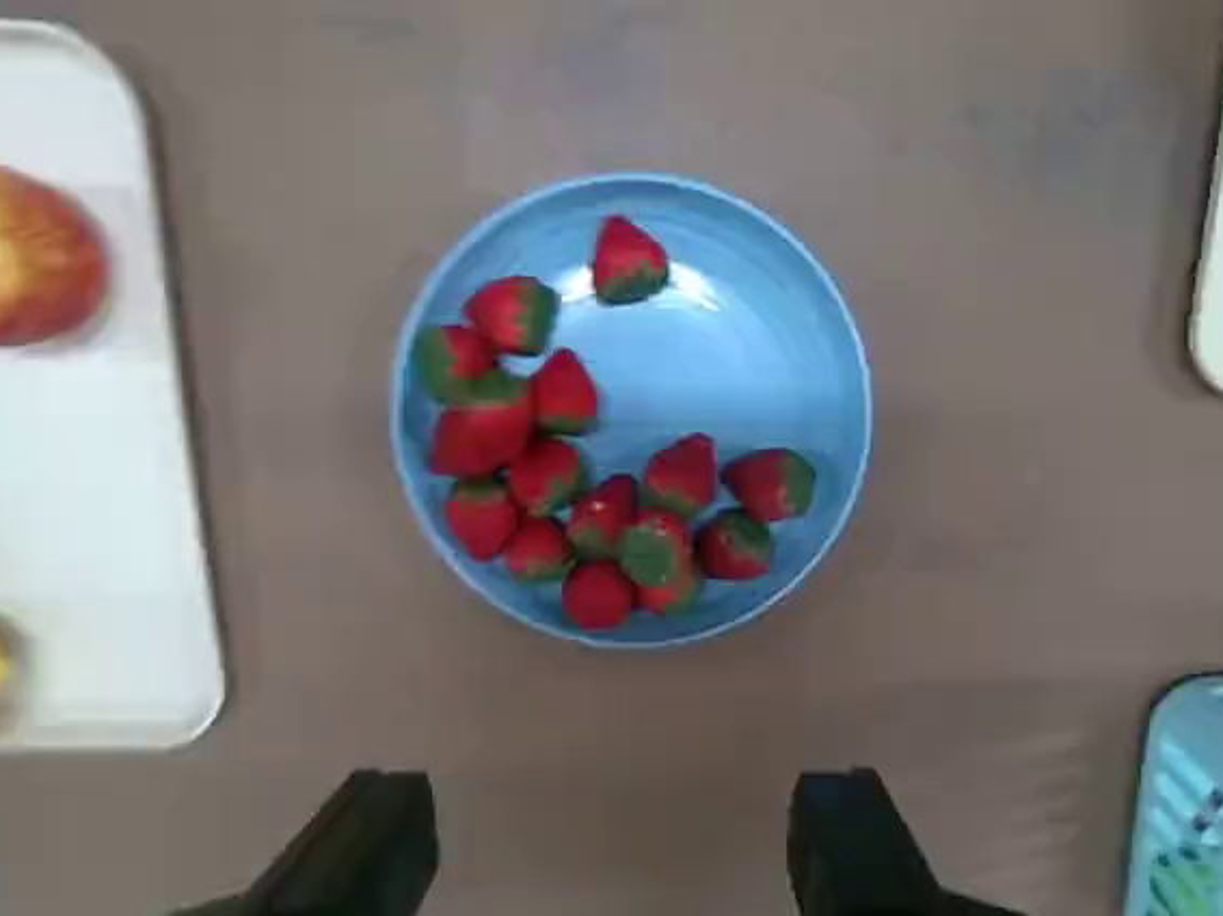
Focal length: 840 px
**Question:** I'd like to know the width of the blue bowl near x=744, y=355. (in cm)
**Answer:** 19.7 centimeters.

